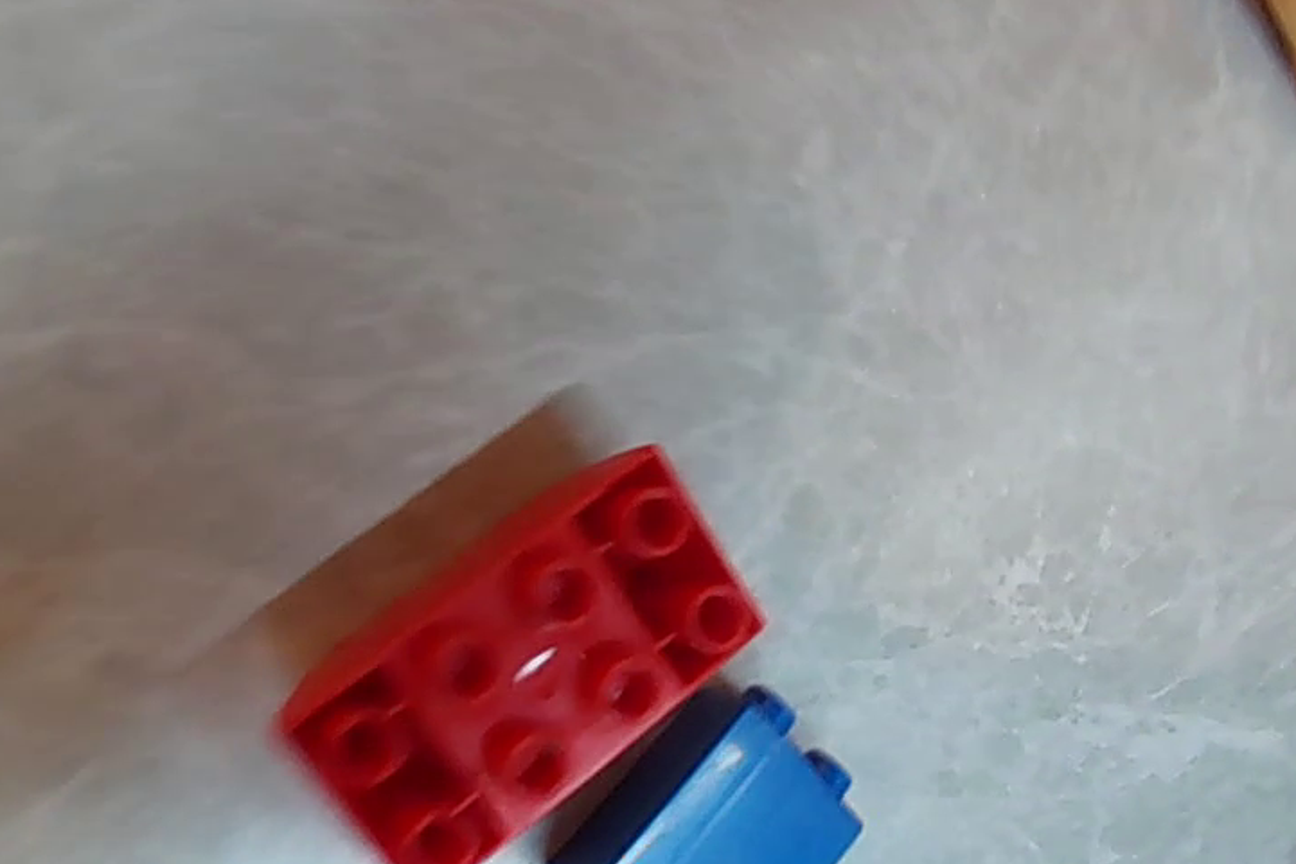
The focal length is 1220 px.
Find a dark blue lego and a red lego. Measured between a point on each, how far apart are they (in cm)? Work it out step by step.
Dark blue lego: at (727, 827), depth: about 17.0 cm
Red lego: at (583, 622), depth: about 15.6 cm
Offset across the image: about 3.9 cm
Depth offset = 17.0 - 15.6 = 1.4 cm
Distance = sqrt(offset across the image^2 + depth offset^2) = sqrt(3.9^2 + 1.4^2) = 4.1 cm
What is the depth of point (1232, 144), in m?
0.239
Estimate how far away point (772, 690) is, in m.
0.191
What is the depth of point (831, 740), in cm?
19.5
